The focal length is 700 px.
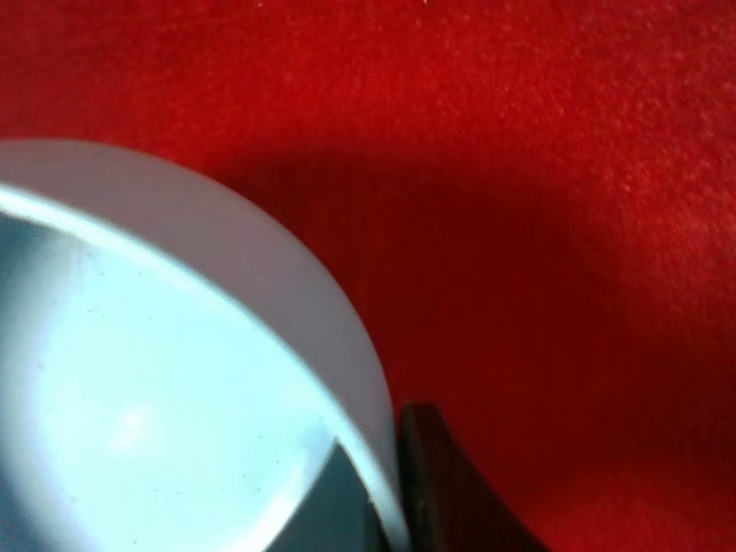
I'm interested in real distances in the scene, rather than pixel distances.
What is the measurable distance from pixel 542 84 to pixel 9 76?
123 millimetres

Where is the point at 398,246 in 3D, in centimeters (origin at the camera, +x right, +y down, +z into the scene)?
(0.7, -0.7, 17.4)

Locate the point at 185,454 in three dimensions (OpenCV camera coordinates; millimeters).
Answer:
(-38, 36, 144)

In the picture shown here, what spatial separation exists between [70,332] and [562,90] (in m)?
0.117

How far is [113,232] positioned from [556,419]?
14.2 cm

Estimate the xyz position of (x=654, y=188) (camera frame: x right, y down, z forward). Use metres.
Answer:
(0.067, -0.021, 0.166)

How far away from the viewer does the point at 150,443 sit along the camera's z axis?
0.472 ft

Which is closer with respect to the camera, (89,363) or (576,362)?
(89,363)

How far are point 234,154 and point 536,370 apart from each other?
9.4 cm

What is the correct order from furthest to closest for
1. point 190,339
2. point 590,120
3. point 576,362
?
point 576,362 > point 590,120 > point 190,339

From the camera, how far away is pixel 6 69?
0.540 ft

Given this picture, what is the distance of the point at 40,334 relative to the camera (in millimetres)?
138

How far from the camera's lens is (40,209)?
0.077m

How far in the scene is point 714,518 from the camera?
0.195m

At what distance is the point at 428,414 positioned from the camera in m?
0.108

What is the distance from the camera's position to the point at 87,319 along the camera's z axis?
13.6 cm

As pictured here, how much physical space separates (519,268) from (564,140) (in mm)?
32

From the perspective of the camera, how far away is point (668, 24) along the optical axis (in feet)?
0.505

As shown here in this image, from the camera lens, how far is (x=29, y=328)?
0.450ft

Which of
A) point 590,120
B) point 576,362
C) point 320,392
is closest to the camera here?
point 320,392

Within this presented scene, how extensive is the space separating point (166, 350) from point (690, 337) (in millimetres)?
127

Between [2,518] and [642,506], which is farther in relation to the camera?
[642,506]

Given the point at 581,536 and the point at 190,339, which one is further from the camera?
the point at 581,536
